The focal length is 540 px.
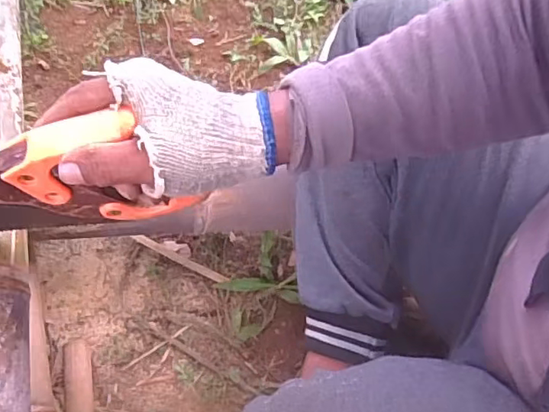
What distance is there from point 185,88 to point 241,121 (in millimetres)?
40

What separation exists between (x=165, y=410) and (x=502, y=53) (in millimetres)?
456

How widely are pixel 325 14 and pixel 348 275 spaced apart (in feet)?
1.770

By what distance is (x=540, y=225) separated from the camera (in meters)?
0.359

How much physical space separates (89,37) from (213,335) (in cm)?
49.7

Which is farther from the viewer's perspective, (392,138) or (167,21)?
(167,21)

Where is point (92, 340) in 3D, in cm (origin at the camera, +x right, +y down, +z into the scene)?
(-21.4, 15.7, 59.7)

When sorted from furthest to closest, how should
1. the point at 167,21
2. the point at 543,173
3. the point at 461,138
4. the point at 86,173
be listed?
the point at 167,21 > the point at 543,173 > the point at 461,138 > the point at 86,173

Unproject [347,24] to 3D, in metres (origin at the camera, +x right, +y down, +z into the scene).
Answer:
(0.061, -0.158, 0.525)

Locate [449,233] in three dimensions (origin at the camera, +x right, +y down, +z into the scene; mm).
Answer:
(148, 26, 494)

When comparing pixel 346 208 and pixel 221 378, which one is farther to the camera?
pixel 221 378

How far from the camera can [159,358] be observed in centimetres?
59.8

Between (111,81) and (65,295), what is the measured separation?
37.4cm

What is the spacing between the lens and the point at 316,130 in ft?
1.159

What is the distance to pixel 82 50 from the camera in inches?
31.97

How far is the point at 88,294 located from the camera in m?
0.627

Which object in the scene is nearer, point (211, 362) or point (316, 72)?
point (316, 72)

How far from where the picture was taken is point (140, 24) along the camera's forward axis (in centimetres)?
85.1

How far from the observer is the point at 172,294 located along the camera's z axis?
643mm

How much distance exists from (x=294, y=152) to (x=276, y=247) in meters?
0.355

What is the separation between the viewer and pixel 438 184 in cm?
48.7

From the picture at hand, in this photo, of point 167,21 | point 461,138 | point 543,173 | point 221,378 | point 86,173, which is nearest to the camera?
point 86,173

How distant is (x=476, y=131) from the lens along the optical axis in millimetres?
372
